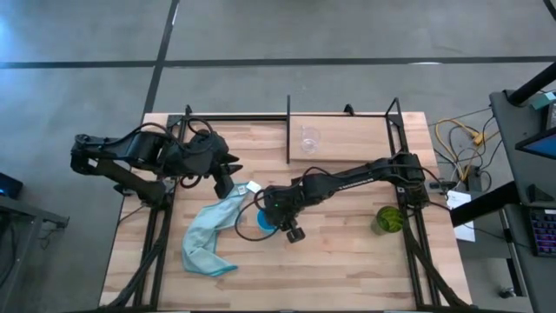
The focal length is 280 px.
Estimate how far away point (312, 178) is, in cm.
73.1
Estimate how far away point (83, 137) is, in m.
0.629
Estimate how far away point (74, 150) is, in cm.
61.6
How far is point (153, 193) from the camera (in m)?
0.885
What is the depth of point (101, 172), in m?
0.721
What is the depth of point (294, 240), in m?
0.804
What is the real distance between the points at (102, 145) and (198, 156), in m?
0.229
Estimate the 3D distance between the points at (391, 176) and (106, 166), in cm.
73.4
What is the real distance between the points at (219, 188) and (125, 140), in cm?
21.7
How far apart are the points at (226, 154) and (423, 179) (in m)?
0.498
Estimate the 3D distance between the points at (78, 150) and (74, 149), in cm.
1.5
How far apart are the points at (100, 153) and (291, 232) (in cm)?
52.7
